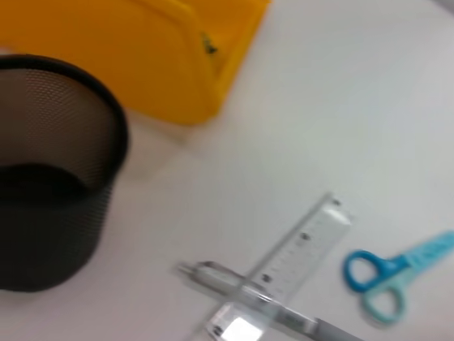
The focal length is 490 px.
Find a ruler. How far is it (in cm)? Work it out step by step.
Location: (246, 316)
Opposite edges: (258, 264), (292, 295)
Size in pixels = √((292 − 258)² + (295 − 264)²) = 46 px
Physical size ≈ 3.1 cm
Depth = focal length × physical size ÷ size in pixels = 490 × 3.1 ÷ 46 = 33.0 cm
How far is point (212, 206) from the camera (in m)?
0.351
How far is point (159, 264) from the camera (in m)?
0.315
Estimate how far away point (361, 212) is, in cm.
39.7
